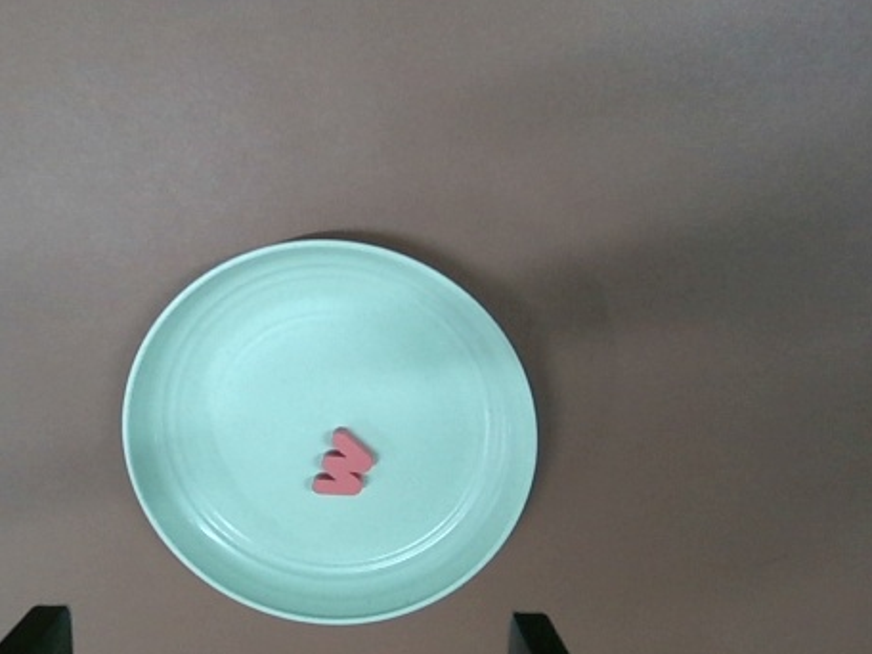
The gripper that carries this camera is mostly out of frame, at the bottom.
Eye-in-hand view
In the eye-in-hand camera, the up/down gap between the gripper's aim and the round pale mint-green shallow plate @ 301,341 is 2 in up.
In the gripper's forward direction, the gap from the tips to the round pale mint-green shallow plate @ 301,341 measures 8 in.
